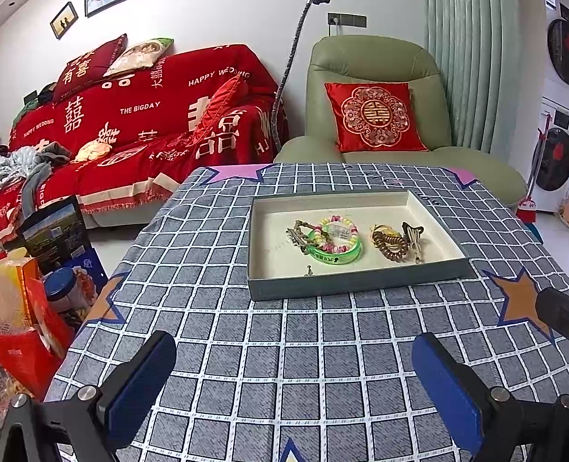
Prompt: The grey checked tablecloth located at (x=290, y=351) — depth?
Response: 26.3 centimeters

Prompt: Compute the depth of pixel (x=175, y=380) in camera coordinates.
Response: 23.4 centimeters

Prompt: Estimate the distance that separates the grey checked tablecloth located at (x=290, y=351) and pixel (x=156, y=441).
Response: 16.0 centimeters

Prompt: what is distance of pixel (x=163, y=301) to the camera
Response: 32.4 centimeters

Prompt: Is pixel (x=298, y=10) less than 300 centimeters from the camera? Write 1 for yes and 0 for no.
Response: 1

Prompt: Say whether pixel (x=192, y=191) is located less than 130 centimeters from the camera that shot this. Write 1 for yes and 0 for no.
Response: 1

